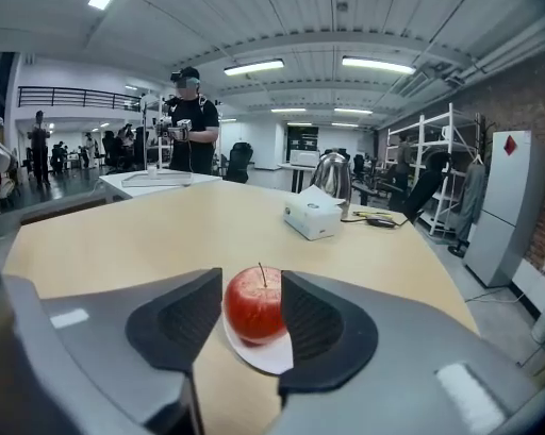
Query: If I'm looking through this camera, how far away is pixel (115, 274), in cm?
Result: about 19.5 centimetres
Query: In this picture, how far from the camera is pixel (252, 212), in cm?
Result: about 51.9 centimetres
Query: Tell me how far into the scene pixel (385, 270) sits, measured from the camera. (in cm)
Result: about 28.8 centimetres
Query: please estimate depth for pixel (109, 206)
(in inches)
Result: about 16.2 inches
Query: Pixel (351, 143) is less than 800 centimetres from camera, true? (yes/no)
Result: yes
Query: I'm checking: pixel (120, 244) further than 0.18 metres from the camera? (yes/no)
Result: yes
